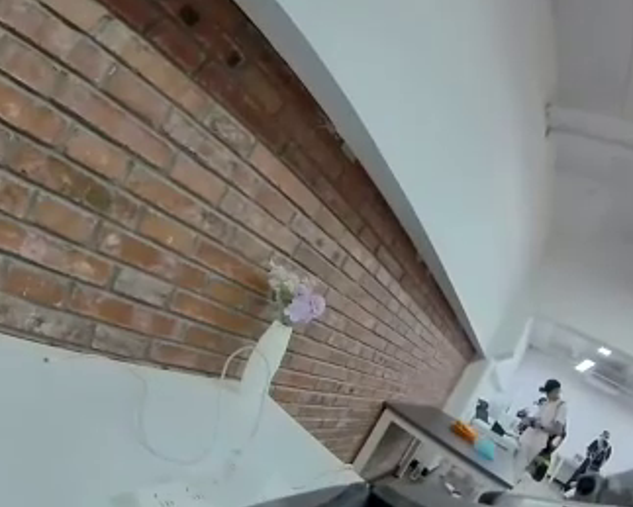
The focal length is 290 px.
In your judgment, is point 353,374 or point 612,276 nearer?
point 353,374

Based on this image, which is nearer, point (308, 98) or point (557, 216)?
point (308, 98)

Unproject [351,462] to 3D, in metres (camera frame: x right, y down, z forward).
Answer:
(0.173, 1.199, 1.415)

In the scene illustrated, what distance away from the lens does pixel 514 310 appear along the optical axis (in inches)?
104.38

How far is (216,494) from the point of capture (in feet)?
1.03

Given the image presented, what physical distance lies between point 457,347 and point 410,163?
1.88 m

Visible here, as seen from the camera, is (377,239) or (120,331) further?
(377,239)

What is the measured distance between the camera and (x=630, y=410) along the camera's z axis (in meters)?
3.14

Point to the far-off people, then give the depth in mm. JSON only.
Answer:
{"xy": [545, 415], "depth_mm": 2339}

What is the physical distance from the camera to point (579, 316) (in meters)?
2.27

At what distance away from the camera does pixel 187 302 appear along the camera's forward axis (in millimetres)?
639

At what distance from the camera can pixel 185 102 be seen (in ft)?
1.82

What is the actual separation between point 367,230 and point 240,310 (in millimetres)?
491

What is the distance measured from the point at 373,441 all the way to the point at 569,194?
290.1 cm

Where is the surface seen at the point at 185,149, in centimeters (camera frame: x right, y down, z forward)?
(-25.0, -20.5, 57.6)

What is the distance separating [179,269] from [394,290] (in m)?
0.87

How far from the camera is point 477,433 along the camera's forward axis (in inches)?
58.87

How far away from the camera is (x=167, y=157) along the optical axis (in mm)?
557
